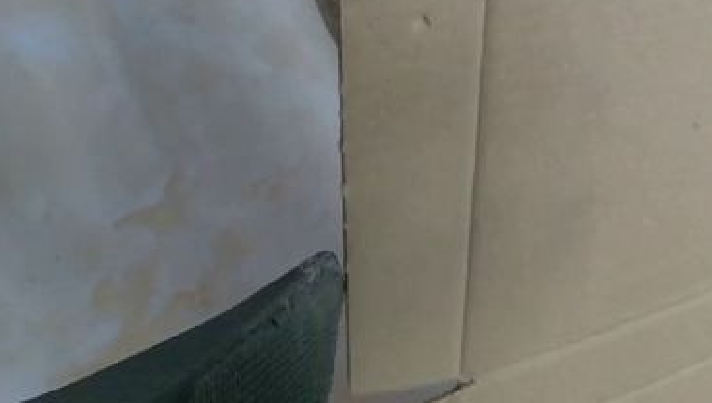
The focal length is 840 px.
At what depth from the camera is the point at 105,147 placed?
255 mm

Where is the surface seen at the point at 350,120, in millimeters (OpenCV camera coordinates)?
(0, -14, 143)

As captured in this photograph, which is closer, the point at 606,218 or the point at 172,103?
the point at 606,218

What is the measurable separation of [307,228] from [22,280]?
0.325ft

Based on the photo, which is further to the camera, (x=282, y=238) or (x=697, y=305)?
(x=282, y=238)

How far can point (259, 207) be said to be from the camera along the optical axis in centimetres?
29.2

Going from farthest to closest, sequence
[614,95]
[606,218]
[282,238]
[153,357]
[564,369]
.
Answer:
[282,238] → [564,369] → [606,218] → [614,95] → [153,357]

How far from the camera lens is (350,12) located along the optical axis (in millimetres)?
132

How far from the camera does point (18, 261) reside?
231 millimetres

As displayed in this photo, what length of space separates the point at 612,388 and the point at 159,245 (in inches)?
5.37

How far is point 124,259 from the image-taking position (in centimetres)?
25.2

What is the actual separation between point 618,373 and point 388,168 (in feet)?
0.36

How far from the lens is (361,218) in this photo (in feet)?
0.51

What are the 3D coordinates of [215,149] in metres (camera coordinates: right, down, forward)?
(-0.043, -0.017, 0.283)

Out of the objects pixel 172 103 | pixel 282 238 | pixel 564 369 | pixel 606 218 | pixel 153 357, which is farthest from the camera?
pixel 282 238

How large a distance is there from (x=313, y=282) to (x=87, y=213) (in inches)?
5.34

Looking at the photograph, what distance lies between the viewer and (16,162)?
0.774ft

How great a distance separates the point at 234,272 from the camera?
0.917 feet

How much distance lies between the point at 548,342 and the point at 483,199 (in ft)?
0.18

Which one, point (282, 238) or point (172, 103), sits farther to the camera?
point (282, 238)

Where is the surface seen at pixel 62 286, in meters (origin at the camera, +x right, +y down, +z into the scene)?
(-0.073, 0.021, 0.238)

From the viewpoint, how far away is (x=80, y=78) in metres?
0.25

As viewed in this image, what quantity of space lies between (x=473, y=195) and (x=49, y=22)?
0.471 ft
